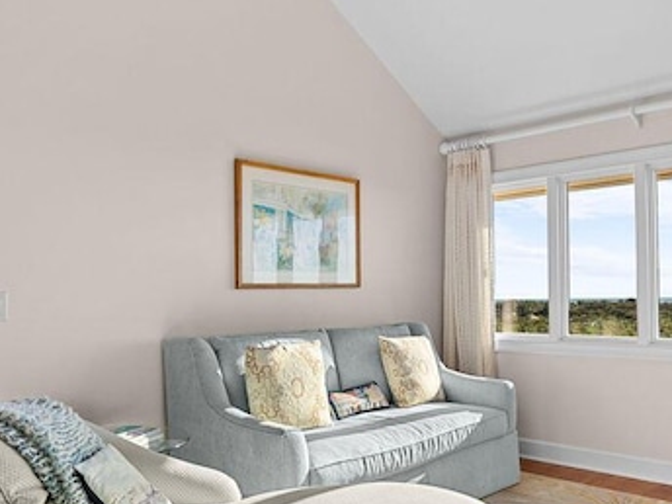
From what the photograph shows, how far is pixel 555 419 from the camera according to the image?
4.24m

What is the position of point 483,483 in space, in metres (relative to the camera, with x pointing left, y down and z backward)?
(-0.77, 1.21, -3.52)

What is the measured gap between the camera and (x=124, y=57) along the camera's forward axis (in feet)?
10.9

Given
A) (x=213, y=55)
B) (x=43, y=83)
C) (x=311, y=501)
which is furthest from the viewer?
(x=213, y=55)

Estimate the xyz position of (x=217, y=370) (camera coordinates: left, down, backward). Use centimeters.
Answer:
(54, 55, -324)

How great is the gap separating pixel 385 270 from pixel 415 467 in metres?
1.61

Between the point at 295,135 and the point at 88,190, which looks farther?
the point at 295,135

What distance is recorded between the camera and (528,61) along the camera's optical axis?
4061 mm

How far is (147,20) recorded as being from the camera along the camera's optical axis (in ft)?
11.2

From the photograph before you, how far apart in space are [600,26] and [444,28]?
90cm

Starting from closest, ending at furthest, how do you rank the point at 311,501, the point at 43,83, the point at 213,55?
the point at 311,501 → the point at 43,83 → the point at 213,55

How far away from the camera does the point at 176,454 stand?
10.7 feet

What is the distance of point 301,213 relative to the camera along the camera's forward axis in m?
4.03

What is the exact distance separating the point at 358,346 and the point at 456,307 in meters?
1.04

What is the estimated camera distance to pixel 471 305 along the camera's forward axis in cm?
459

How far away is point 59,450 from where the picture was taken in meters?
1.61

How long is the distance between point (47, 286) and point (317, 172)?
66.2 inches

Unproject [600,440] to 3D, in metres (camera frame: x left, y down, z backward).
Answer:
(-1.59, 1.13, -4.02)

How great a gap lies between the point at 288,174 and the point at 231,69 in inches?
24.6

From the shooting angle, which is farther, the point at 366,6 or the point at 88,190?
the point at 366,6

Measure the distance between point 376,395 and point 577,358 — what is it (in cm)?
134

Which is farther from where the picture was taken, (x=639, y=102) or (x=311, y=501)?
(x=639, y=102)

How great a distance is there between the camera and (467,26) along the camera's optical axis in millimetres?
4024
